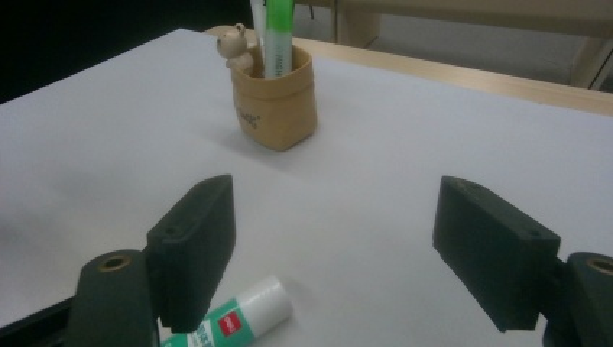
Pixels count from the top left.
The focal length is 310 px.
distance camera the green marker at 279,32
Round it. ~0.28 m
distance camera point 375,20
Round it. ~2.09 m
distance camera point 434,313
Round it. ~0.19 m
distance camera point 427,284
Round it. ~0.20 m
distance camera point 586,159
Round it. ~0.27 m
distance camera point 450,145
Round it. ~0.29 m
